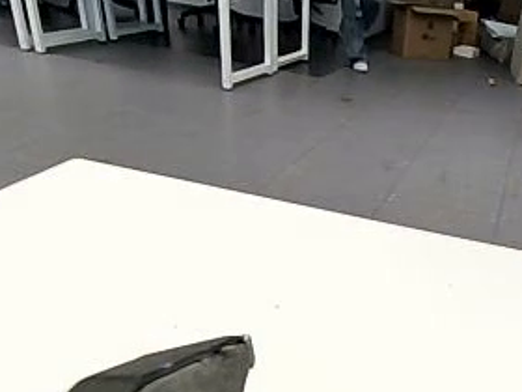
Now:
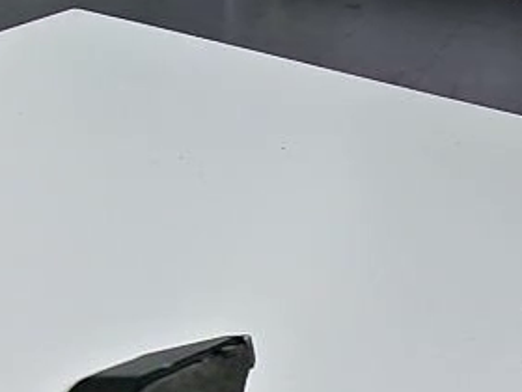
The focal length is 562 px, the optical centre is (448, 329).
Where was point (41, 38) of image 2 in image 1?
[49, 199]
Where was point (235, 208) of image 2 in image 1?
hidden
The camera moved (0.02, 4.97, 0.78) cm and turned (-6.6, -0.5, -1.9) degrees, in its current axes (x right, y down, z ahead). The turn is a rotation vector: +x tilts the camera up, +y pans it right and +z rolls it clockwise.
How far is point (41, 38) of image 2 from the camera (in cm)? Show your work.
Same point in image 1: (49, 199)
Lens distortion: small
Without the rotation = (49, 199) rotated by (6.6, 0.5, 1.9) degrees = (48, 116)
Disparity in y = 116 - 38 = 78 px
Pixels from centre = 116 - 329 = -213 px
Depth = (focal length × move down - pixels from centre × move ahead) / disparity = (562 × 4.97 - (-213) × 0.78) / 78 = (2793.14 - (-166.14)) / 78 = 2959.28 / 78 = 37.9 cm
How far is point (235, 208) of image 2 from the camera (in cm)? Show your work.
Same point in image 1: hidden, so can't triangulate
Depth by eye ≈ 26.8 cm
